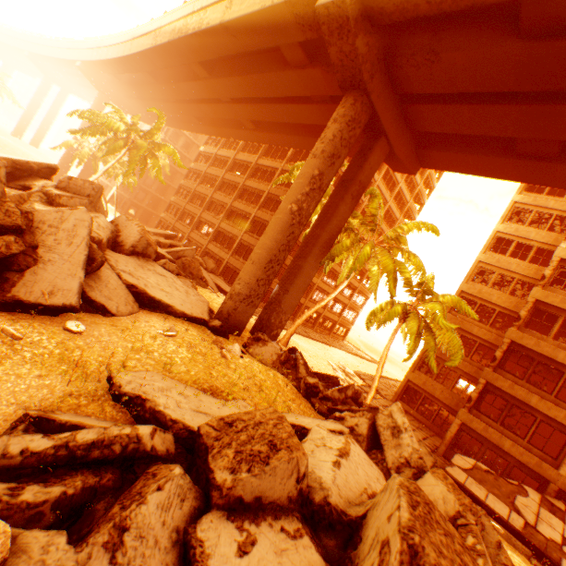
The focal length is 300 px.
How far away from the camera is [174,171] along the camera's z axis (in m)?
56.0

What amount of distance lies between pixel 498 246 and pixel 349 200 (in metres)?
20.1

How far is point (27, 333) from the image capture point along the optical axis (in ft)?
21.4

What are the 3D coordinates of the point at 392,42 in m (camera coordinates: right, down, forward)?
(5.09, -11.13, 13.58)

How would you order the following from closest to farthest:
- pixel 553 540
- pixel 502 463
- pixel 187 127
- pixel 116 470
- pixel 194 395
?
pixel 116 470
pixel 194 395
pixel 553 540
pixel 502 463
pixel 187 127

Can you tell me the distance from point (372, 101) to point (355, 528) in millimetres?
16388

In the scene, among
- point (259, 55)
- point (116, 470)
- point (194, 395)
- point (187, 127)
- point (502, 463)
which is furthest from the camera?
point (187, 127)

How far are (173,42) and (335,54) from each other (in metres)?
16.2

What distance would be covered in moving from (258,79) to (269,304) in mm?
16139

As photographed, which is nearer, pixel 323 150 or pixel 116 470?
pixel 116 470

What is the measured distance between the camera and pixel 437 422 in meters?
28.4

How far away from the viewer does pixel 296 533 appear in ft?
12.2

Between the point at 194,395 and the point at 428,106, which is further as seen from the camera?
the point at 428,106

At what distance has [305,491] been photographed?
13.4ft

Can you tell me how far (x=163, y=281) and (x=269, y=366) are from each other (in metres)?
6.06

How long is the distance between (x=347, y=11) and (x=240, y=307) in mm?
13075

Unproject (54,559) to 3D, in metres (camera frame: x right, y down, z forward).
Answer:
(-1.97, 2.38, 2.58)

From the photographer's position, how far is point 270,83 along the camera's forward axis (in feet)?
66.9

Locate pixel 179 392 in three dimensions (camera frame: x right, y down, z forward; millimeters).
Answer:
(-2294, 2435, 6586)

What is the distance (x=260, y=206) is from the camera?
33.3 m

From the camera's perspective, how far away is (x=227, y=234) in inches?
1385

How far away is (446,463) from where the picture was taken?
17825mm

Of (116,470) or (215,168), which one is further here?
(215,168)
